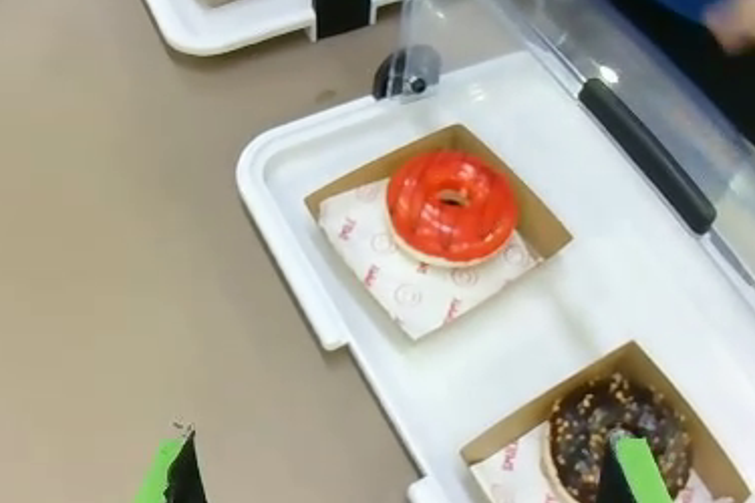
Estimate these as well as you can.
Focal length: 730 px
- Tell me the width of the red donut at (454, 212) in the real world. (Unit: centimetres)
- Around 8.8 centimetres, I'd say.
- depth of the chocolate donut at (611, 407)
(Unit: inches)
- About 16.6 inches.
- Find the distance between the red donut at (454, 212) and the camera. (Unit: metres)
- Somewhere near 0.486 metres.
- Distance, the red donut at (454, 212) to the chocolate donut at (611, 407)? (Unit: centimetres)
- Best guess: 16.4 centimetres.
